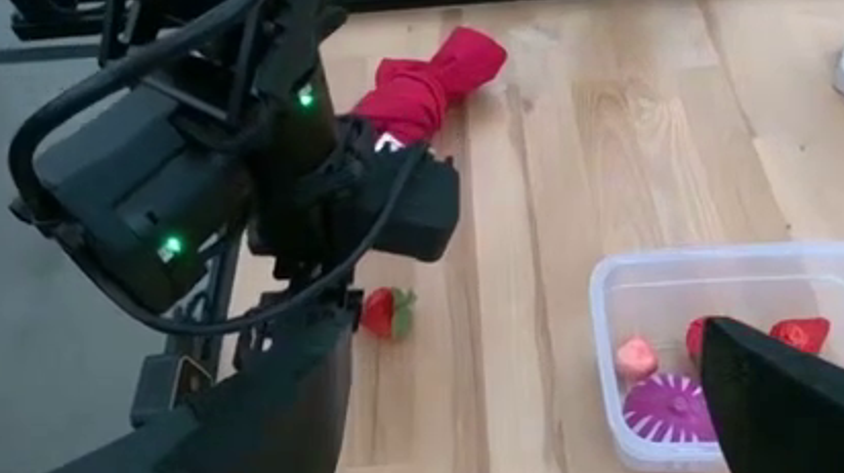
Query: So is the small strawberry seen at x=386, y=312 left of the fingers, or right of them?
Result: In the photo, the small strawberry seen at x=386, y=312 is found to the left of the gripper.
Query: What's the approach-axis offset to the small strawberry seen at x=386, y=312 from the fingertips?
Result: Measured along the approach axis, the fingertips are short of the small strawberry seen at x=386, y=312 by 30 centimetres.
